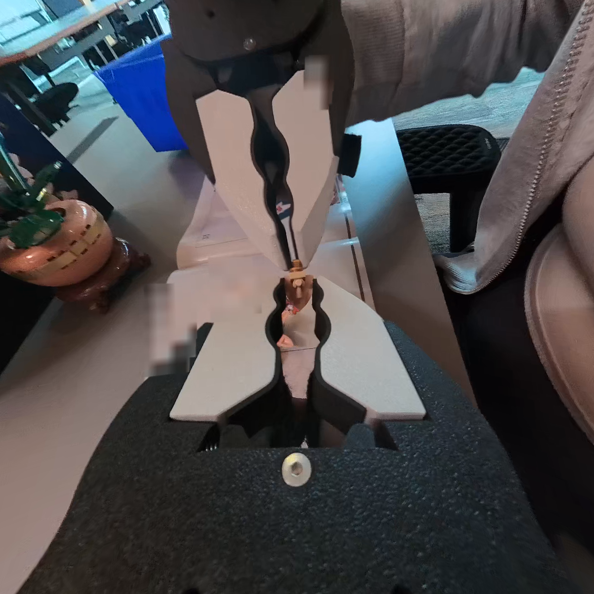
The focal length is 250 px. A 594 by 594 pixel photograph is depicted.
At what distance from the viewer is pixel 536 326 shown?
0.597 ft

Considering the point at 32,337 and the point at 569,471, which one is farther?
the point at 32,337

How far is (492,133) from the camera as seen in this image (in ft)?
4.271

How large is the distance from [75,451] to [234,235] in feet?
0.683

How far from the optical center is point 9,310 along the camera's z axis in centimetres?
22.8

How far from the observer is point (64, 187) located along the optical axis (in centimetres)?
28.0

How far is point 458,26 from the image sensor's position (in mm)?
172

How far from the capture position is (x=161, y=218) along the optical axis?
0.305m

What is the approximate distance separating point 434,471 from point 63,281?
0.274 metres

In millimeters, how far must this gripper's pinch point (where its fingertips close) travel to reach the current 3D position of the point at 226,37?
119

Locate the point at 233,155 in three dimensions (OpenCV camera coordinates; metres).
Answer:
(-0.031, -0.069, 0.121)

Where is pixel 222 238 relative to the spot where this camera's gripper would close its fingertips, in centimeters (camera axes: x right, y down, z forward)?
(-7.7, -5.1, 11.2)

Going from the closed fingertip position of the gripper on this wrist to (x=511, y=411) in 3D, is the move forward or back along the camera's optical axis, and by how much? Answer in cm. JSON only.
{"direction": "forward", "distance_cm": 5.0}

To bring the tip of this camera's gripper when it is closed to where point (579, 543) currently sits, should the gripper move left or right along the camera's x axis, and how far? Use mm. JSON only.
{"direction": "right", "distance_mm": 200}

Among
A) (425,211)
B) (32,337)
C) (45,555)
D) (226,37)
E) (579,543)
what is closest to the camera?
(45,555)

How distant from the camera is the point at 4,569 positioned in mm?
140

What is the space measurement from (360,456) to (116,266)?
0.867 ft

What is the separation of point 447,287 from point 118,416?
1.046 ft

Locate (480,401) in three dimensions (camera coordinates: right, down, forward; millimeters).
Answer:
(160, 91, 217)

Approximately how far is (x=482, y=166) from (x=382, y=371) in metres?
0.342

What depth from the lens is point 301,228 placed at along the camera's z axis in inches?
4.72

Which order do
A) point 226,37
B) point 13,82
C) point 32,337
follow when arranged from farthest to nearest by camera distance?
point 13,82, point 32,337, point 226,37

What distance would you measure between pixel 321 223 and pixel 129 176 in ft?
1.346

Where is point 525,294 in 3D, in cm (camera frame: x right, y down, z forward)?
(17.8, -0.2, 19.4)

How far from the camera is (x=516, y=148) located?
178mm

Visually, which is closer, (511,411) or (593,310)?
(593,310)
